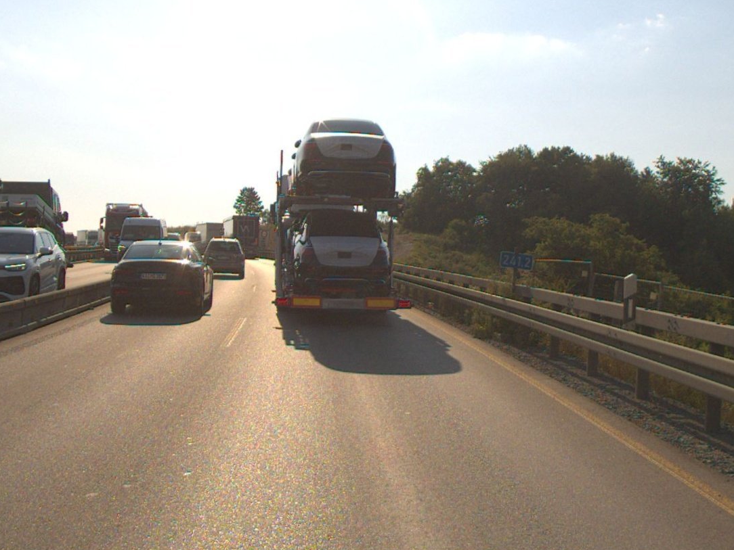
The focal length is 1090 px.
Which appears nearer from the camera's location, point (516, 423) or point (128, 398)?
point (516, 423)

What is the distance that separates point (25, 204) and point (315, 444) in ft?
98.9

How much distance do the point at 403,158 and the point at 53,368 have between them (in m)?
8.71

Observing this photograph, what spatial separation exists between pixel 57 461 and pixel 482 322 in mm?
13452

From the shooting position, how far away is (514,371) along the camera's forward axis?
13338mm

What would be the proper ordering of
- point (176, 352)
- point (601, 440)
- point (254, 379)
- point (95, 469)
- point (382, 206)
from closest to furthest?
1. point (95, 469)
2. point (601, 440)
3. point (254, 379)
4. point (176, 352)
5. point (382, 206)

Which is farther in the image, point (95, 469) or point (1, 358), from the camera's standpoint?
point (1, 358)

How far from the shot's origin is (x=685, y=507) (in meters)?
6.55

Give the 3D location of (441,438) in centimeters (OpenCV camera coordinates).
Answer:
(59, 123, 872)

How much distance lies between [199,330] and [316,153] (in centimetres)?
368

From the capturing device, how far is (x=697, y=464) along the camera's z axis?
7.79m

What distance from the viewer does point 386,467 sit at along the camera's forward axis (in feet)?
24.4

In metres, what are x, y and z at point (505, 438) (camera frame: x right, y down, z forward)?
(1.09, 1.23, 8.71)

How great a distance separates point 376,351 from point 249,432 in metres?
6.85

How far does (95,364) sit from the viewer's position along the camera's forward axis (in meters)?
13.4

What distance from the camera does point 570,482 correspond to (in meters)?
7.16

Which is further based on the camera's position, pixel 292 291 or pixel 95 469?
pixel 292 291

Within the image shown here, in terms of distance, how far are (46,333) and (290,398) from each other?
8027 millimetres

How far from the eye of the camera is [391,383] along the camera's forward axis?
39.0 feet

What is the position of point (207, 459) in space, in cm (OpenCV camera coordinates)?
(-108, 119, 747)

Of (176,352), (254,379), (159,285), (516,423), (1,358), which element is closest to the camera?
(516,423)

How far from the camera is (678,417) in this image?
10.1m

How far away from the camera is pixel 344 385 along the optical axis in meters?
11.8
